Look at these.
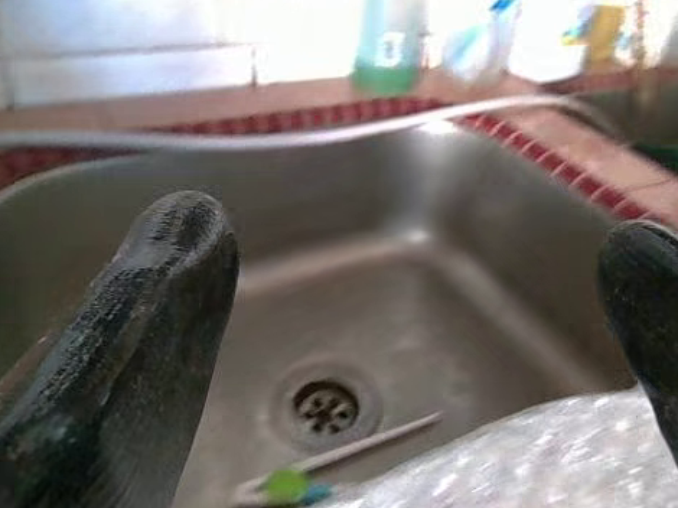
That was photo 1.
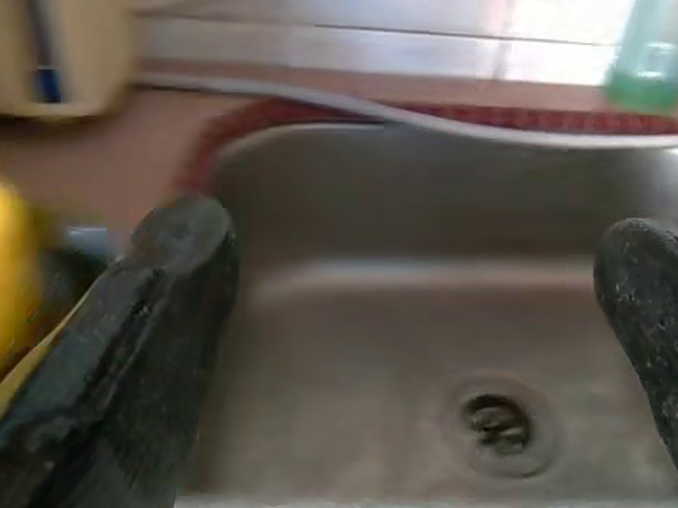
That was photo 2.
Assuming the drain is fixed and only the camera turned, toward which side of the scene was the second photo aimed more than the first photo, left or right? left
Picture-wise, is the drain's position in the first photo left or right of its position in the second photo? left
